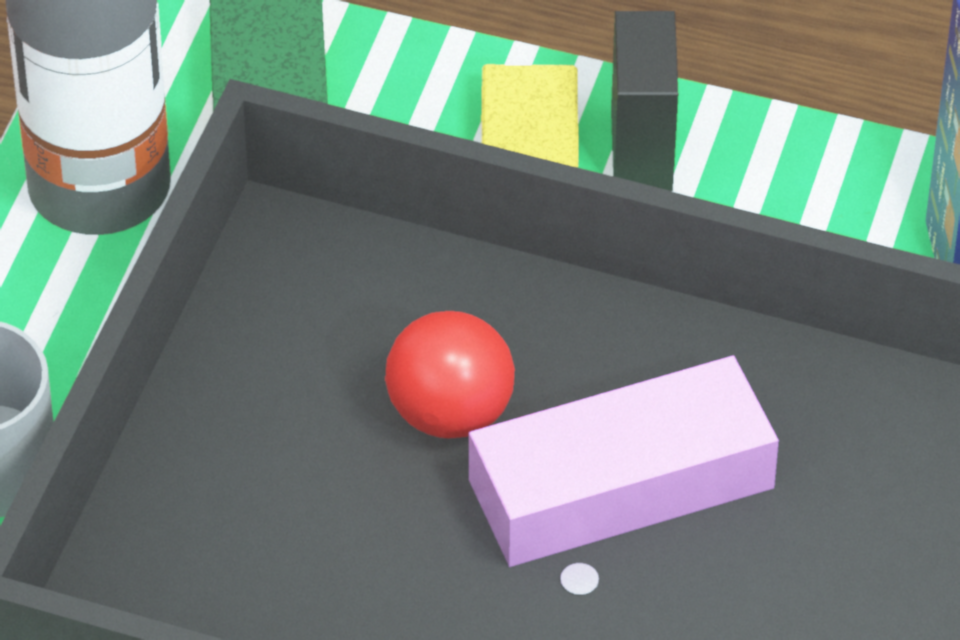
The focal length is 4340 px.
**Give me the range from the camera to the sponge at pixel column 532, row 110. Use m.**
2.65

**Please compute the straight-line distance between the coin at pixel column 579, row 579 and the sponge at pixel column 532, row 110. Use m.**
0.34

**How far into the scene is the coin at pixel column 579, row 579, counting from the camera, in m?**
2.45

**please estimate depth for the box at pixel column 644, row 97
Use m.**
2.58

